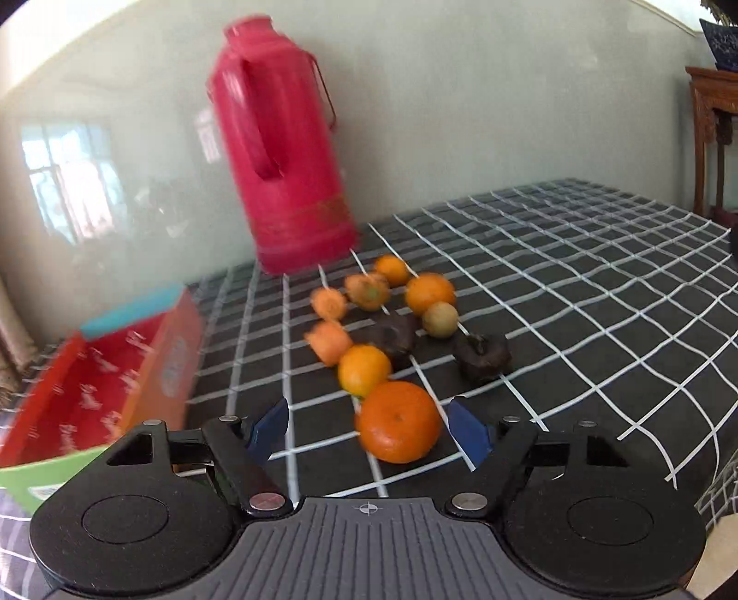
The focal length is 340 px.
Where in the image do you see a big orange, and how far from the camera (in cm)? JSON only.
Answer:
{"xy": [398, 423], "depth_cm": 16.0}

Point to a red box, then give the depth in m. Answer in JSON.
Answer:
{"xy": [106, 383], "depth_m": 0.300}

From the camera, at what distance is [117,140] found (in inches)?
16.04

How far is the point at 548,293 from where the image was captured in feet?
0.890

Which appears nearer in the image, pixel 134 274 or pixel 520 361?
pixel 520 361

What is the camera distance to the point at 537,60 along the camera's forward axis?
481 millimetres

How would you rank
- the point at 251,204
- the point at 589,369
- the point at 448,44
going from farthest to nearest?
the point at 448,44 → the point at 251,204 → the point at 589,369

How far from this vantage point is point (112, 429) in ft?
0.763

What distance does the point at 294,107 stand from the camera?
34.8 centimetres

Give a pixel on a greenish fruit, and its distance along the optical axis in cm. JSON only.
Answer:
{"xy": [440, 318], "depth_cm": 24.8}

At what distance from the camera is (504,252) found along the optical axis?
358 mm

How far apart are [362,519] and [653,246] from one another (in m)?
0.431

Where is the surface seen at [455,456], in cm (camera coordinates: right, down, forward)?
(4.6, 7.2, 16.7)

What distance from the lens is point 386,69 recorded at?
46.1 cm

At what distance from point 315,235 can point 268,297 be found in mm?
100

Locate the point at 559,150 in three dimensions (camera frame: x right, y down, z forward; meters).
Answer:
(0.403, -0.353, 0.580)

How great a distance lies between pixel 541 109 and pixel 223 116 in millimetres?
585

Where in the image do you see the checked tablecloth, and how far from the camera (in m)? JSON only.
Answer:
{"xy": [576, 286], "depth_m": 0.271}

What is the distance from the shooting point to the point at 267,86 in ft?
1.042

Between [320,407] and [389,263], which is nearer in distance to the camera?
[320,407]

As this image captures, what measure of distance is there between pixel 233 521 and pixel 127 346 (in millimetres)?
387
